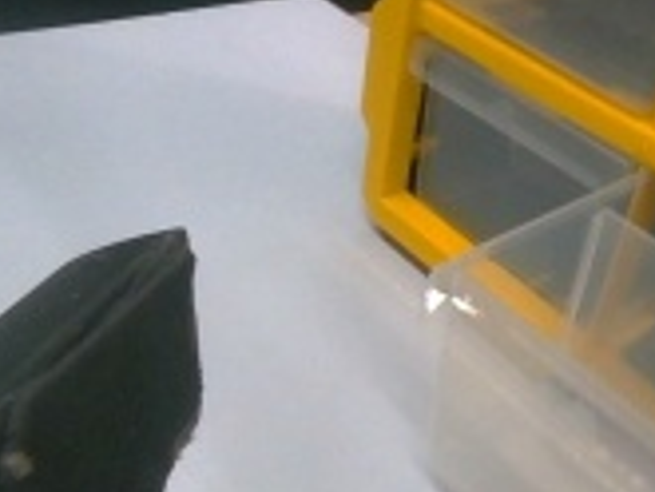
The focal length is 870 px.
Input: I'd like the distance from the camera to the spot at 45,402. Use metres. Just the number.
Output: 0.065
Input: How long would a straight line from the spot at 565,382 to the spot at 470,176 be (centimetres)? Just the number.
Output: 17.4
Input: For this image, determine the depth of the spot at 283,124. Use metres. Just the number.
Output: 0.503
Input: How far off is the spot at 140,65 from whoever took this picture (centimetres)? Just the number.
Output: 54.9
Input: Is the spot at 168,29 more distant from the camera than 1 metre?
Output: no
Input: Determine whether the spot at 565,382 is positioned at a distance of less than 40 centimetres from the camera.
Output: yes
